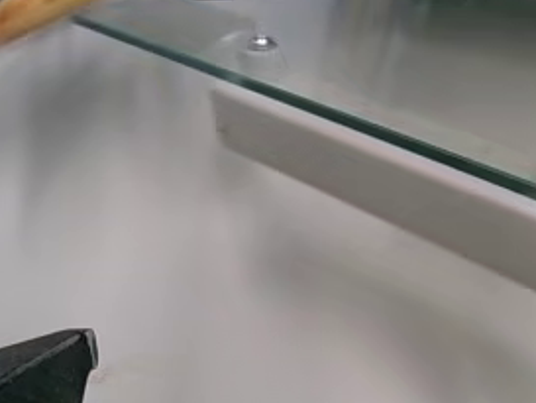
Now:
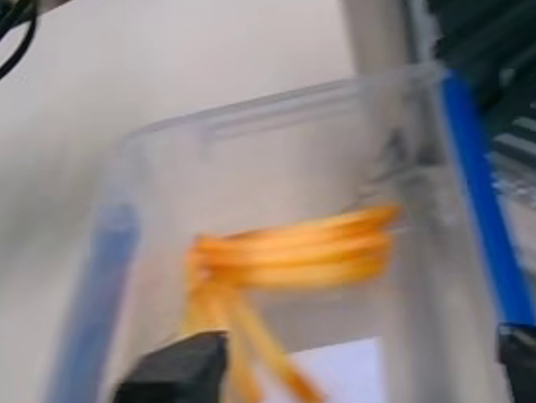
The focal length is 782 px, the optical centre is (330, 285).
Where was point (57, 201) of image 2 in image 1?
[8, 68]
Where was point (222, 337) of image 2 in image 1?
on the gripper
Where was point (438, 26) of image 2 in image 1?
out of view
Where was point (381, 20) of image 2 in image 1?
out of view
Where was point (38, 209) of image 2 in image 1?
out of view
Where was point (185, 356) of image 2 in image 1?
on the gripper
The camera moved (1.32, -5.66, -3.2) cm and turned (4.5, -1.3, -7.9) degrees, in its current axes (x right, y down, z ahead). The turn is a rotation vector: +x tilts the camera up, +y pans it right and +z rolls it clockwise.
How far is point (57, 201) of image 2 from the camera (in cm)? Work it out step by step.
In image 1: (8, 68)
Lens distortion: small
Corrected for the turn = (8, 68) rotated by (-4.5, 1.3, 7.9) degrees = (62, 95)
Disparity in y = 95 - 201 = -106 px
Pixels from centre = 95 - 285 = -190 px
Depth = (focal length * move down - pixels from centre * move ahead) / disparity = (782 * (-5.66) - (-190) * (-3.2)) / (-106) = (-4426.12 - 608) / (-106) = -5034.12 / (-106) = 47.5 cm
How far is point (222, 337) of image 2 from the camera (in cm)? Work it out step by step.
In image 1: it moves with the camera, so can't triangulate
Depth: about 10.0 cm
